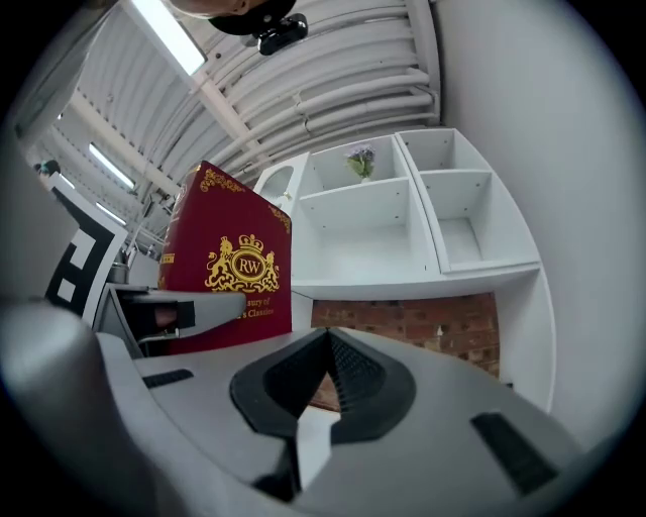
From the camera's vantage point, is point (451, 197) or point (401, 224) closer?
point (451, 197)

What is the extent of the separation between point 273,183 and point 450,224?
2.681 ft

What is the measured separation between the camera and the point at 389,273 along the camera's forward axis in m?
0.548

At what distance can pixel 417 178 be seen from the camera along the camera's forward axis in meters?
0.380

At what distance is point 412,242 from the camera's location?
0.491 m

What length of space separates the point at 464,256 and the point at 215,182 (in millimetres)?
719

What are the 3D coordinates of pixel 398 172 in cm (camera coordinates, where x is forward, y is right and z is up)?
(56.0, 30.7, 35.1)

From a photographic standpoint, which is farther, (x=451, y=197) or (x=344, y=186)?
(x=344, y=186)

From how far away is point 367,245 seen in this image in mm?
628

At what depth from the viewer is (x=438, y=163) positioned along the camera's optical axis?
1.875 ft

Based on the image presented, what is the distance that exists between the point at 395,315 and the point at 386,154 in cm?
69.7

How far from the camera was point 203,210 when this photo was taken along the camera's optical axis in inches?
4.81

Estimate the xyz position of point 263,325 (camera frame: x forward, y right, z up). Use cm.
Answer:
(17.2, -7.6, -8.7)

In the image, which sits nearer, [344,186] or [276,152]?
[344,186]

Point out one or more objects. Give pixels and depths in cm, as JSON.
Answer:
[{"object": "book", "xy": [227, 263], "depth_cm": 14.2}]

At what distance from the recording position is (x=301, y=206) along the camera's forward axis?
55.9 centimetres

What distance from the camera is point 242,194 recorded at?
0.167 metres

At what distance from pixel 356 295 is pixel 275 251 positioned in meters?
0.334
